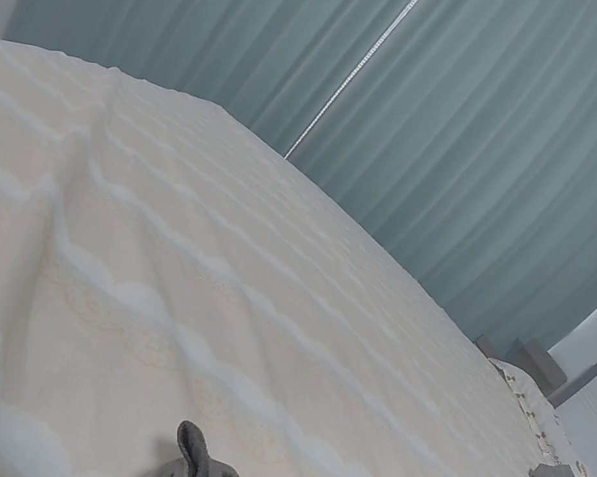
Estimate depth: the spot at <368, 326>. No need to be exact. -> 13 inches
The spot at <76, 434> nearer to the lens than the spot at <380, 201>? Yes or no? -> yes
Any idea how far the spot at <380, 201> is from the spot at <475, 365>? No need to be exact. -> 30 inches
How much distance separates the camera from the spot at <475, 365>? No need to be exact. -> 36 inches
